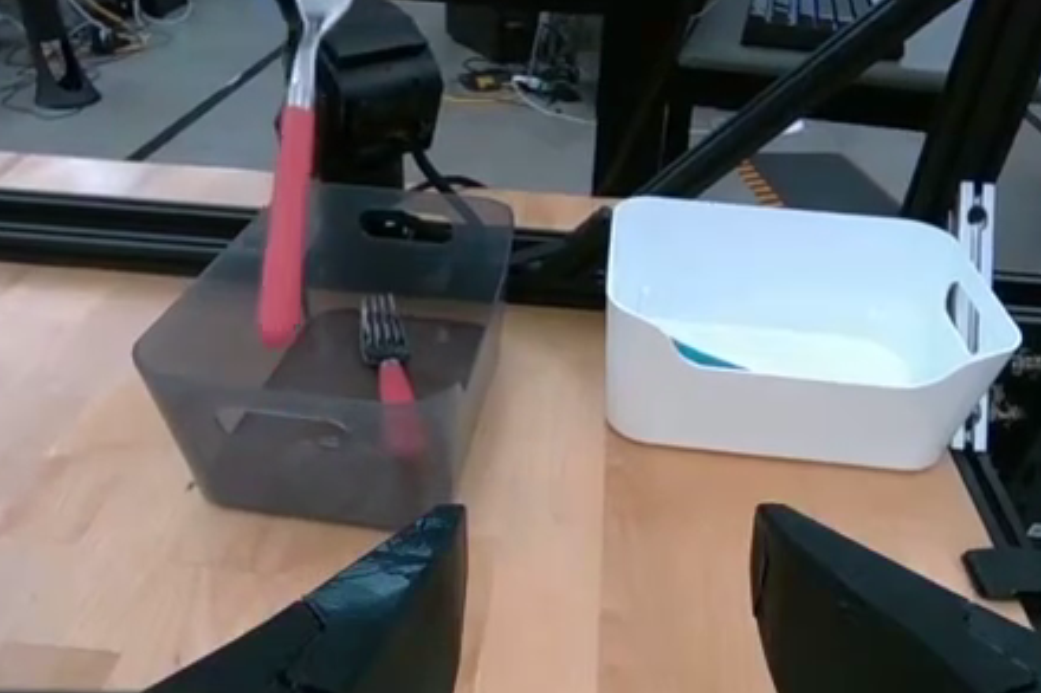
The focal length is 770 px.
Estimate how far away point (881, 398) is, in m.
0.366
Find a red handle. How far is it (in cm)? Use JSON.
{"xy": [287, 216], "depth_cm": 33.2}
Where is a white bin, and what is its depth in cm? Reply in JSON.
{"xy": [789, 348], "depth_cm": 47.5}
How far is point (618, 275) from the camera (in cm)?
43.9
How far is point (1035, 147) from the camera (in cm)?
317.0
